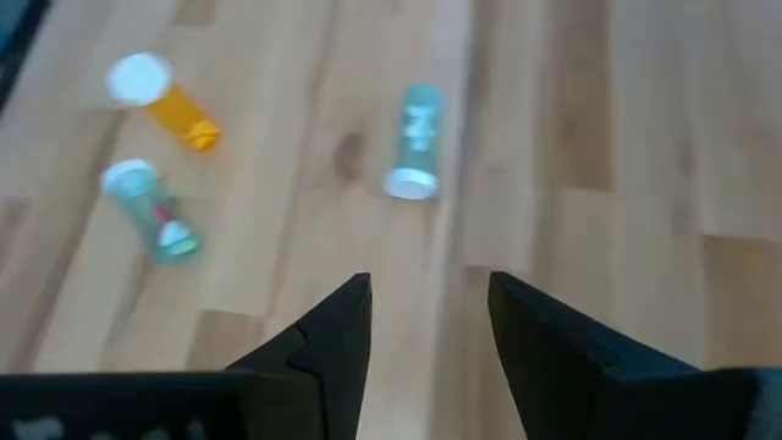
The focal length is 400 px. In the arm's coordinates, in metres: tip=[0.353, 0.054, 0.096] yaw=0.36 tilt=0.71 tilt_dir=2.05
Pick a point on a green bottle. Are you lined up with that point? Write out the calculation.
Green bottle: pixel (172, 243)
Spot straight below the gripper: (440, 323)
Error right in the image ~ -0.150 m
Error up in the image ~ 0.044 m
Image right, in the arm's axes = (cos(yaw), sin(yaw)) = (cos(0.36), sin(0.36)) = (0.936, 0.352)
Image up, in the arm's axes = (-sin(yaw), cos(yaw)) = (-0.352, 0.936)
Move = error right * image right + error up * image up = -0.150 * (0.936, 0.352) + 0.044 * (-0.352, 0.936) = (-0.156, -0.012) m
Goal = tip + move = (0.353, 0.054) + (-0.156, -0.012) = (0.197, 0.042) m
Distance to move = sqrt((-0.156)**2 + (-0.012)**2) = 0.156 m
Lined up (within 0.02 m)? 0.156 >= 0.02, so no
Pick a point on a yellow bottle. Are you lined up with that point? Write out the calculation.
Yellow bottle: pixel (144, 87)
Spot straight below the gripper: (440, 323)
Error right in the image ~ -0.140 m
Error up in the image ~ 0.107 m
Image right, in the arm's axes = (cos(yaw), sin(yaw)) = (cos(0.36), sin(0.36)) = (0.936, 0.352)
Image up, in the arm's axes = (-sin(yaw), cos(yaw)) = (-0.352, 0.936)
Move = error right * image right + error up * image up = -0.140 * (0.936, 0.352) + 0.107 * (-0.352, 0.936) = (-0.169, 0.051) m
Goal = tip + move = (0.353, 0.054) + (-0.169, 0.051) = (0.184, 0.105) m
Distance to move = sqrt((-0.169)**2 + 0.051**2) = 0.177 m
Lined up (within 0.02 m)? 0.177 >= 0.02, so no
